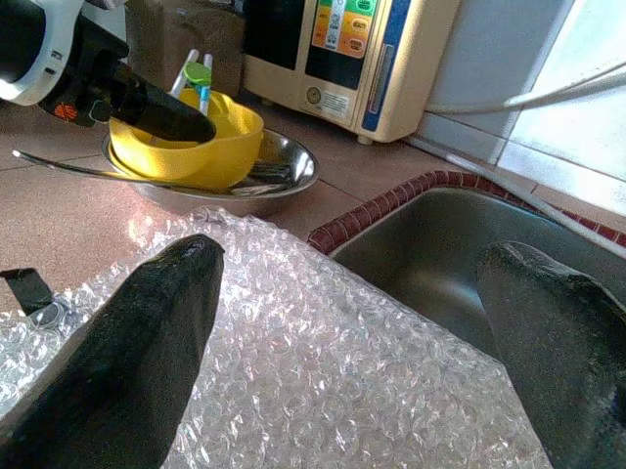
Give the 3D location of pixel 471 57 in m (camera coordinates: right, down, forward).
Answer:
(0.204, -0.222, 0.498)

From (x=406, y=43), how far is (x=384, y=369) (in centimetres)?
33.7

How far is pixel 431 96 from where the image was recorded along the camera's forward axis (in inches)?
21.29

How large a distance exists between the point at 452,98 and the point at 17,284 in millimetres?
515

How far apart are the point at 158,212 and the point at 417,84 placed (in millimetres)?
313

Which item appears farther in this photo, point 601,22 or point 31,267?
point 601,22

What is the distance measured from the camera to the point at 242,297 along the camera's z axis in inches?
7.00

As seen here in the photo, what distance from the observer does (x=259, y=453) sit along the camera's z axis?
0.409ft

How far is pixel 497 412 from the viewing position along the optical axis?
0.147 metres

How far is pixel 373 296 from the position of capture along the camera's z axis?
187 millimetres

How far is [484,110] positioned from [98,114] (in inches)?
17.87

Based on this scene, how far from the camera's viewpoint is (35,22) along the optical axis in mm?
196

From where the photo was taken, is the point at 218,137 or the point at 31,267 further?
the point at 218,137

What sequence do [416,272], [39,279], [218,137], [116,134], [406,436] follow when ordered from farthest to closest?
[416,272] → [218,137] → [116,134] → [39,279] → [406,436]

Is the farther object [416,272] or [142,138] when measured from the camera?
[416,272]

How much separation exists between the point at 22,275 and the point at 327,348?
0.520 ft

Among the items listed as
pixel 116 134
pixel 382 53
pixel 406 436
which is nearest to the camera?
pixel 406 436

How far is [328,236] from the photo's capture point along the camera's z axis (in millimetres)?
296

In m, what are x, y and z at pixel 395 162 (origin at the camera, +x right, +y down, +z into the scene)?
(0.096, -0.078, 0.452)

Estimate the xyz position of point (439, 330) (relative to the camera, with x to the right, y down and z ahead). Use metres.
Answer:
(0.056, 0.045, 0.173)

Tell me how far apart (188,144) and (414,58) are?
25.2 cm

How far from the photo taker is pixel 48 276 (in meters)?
0.201

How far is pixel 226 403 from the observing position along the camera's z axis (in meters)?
0.137
